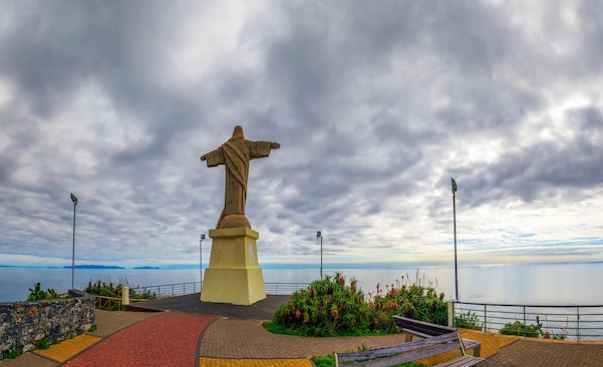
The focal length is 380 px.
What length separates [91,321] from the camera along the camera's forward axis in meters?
9.97

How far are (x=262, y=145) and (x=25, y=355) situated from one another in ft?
41.7

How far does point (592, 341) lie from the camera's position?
8792mm

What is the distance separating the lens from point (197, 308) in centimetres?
1513

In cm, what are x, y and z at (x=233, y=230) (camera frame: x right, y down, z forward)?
(-313, 215, 1727)

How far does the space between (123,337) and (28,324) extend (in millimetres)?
2051

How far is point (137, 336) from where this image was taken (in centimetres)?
922

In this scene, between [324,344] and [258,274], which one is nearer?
[324,344]

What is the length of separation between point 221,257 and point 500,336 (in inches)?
472

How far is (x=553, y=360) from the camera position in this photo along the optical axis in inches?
284

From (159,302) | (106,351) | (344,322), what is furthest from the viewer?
(159,302)

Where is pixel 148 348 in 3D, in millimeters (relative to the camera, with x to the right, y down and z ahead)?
(-3272, 3544, 8067)

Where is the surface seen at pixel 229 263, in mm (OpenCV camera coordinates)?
(-3335, 3690, 17387)

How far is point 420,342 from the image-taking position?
17.4 ft

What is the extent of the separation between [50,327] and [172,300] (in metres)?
9.76

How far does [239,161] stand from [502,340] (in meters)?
13.0

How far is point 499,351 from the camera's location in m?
7.99

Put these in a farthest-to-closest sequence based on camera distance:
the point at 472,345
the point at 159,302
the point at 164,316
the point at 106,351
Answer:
the point at 159,302
the point at 164,316
the point at 106,351
the point at 472,345

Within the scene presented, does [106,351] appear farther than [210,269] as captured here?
No

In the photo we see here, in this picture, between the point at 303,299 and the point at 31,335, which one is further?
the point at 303,299

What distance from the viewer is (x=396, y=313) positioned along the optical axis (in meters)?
10.9

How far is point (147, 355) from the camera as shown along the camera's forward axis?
296 inches

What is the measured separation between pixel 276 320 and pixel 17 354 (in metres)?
6.12
